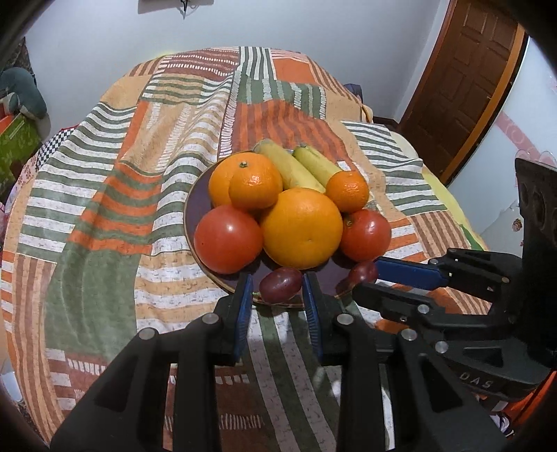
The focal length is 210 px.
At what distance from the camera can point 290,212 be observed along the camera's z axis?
0.477 feet

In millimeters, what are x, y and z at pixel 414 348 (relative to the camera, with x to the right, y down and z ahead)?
(48, 44, 54)

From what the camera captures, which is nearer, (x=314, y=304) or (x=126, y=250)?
(x=314, y=304)

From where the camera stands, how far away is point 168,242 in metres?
0.17

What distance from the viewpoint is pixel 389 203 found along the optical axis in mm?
262

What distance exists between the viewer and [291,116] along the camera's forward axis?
35.6 cm

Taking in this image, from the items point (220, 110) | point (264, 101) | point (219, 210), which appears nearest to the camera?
point (219, 210)

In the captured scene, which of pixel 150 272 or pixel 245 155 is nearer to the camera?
pixel 150 272

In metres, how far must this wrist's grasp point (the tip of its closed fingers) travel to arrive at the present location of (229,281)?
0.04

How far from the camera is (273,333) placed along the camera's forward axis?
0.14 m

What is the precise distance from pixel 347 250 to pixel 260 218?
73mm

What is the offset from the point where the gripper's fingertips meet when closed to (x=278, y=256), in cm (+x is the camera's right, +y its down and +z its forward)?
(0.0, -1.1, 2.4)

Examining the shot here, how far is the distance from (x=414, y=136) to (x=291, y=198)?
87.75 inches

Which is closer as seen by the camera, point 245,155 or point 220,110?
point 245,155

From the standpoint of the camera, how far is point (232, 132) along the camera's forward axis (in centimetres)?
28.7

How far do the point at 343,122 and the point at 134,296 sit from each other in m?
0.41

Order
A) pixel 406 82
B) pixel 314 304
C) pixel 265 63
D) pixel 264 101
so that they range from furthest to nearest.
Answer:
pixel 406 82, pixel 265 63, pixel 264 101, pixel 314 304

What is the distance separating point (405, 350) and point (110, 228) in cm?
24.2

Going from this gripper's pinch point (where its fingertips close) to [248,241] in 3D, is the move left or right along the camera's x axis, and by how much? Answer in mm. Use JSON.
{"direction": "left", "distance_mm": 21}

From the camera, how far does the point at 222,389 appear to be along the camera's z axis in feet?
0.36

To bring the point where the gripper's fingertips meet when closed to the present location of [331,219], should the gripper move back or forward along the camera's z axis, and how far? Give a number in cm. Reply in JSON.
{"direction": "forward", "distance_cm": 1.9}

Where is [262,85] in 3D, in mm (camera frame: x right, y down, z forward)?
(-36, -303, 393)

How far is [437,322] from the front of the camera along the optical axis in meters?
0.08

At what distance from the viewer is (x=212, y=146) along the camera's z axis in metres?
0.26

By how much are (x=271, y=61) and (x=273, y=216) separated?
1.844ft

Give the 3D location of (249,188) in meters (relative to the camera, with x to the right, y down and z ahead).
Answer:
(-0.019, -0.023, 0.134)

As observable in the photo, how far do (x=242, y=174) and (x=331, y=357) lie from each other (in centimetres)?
11.6
